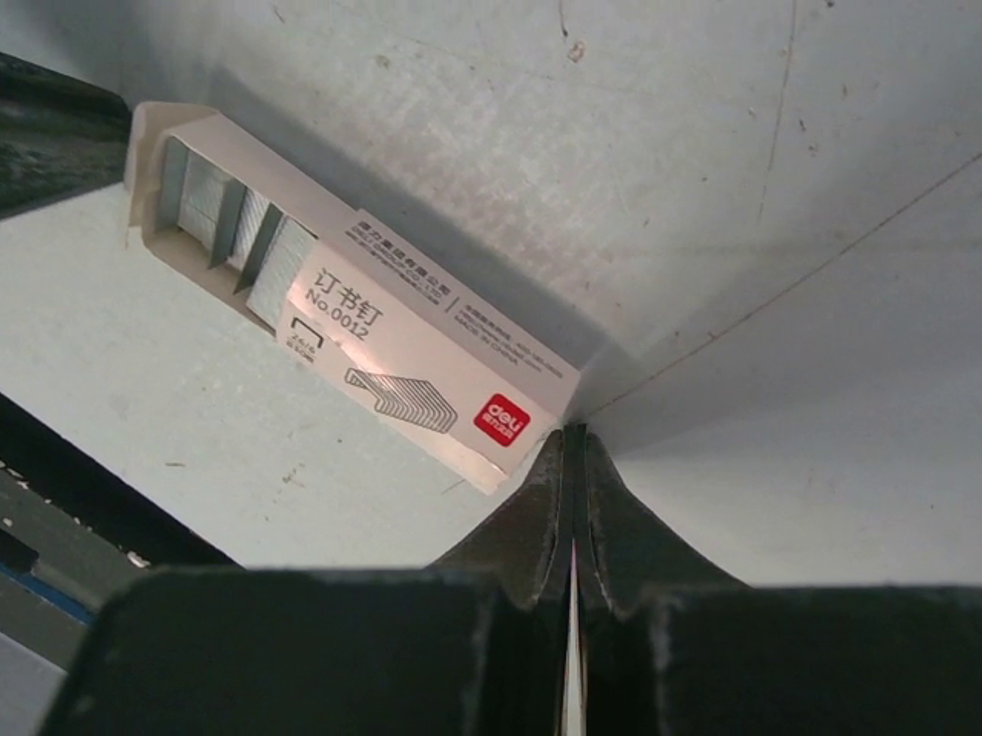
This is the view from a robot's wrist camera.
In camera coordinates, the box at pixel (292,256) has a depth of 12.4 cm.
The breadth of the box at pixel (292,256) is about 3.0 cm.
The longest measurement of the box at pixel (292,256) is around 8.9 cm.
